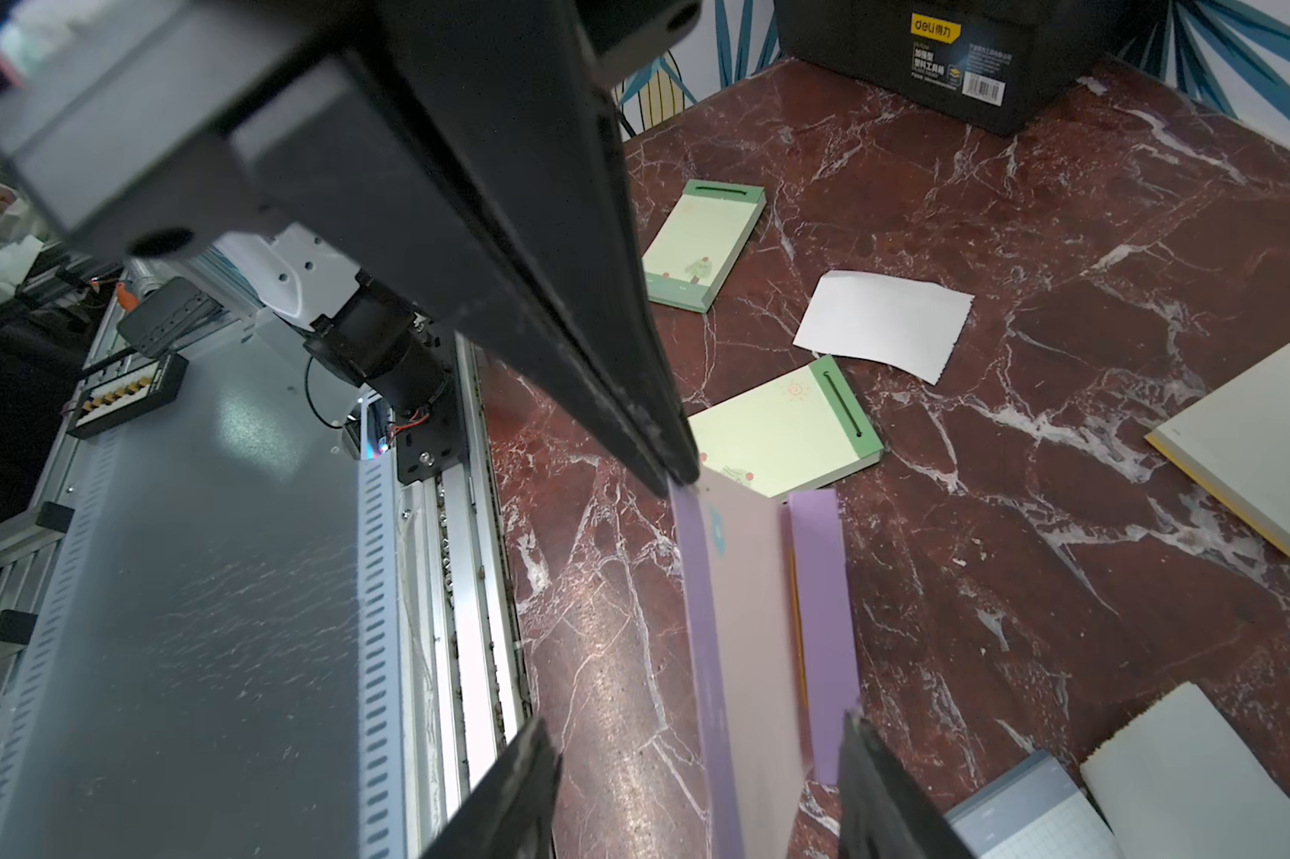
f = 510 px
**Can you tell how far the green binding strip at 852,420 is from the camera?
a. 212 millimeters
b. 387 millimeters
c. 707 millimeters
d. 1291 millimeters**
b.

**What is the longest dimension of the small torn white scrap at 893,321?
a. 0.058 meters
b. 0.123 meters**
b.

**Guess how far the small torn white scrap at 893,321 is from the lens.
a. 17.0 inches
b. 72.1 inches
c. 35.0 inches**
a.

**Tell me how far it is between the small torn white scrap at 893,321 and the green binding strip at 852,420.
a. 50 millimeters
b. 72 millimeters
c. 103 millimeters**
c.

